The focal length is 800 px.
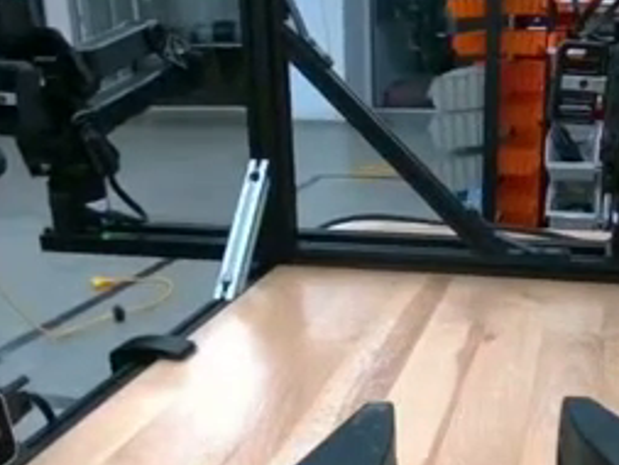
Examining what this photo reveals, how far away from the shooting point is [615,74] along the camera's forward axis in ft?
1.761

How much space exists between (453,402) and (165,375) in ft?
0.733

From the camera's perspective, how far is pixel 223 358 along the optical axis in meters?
0.629

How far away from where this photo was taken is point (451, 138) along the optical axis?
346.2cm

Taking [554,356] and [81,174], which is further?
[81,174]

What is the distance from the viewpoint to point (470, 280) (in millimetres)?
780

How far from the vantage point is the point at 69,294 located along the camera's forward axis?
3.759 meters

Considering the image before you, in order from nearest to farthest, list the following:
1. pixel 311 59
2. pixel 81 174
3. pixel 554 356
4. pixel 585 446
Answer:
pixel 585 446 → pixel 554 356 → pixel 311 59 → pixel 81 174

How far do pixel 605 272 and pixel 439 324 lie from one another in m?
0.196

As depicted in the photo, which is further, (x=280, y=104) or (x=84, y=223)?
(x=84, y=223)

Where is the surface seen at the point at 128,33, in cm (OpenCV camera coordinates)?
(-22.4, -24.8, 103.6)

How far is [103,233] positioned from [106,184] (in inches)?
2.31

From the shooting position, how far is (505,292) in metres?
0.740

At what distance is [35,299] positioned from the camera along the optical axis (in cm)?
372.8

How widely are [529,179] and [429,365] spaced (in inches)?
106.56

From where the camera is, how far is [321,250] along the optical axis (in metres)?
0.859

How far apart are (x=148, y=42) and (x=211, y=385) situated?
0.626 metres

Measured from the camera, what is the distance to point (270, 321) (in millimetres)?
703

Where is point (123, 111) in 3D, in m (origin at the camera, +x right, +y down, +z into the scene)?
(-0.231, -0.150, 1.032)

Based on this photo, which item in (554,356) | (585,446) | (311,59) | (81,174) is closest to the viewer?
(585,446)

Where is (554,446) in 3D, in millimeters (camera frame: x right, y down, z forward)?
(148, 129, 453)

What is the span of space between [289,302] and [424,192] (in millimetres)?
175

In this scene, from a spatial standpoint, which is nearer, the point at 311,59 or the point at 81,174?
the point at 311,59
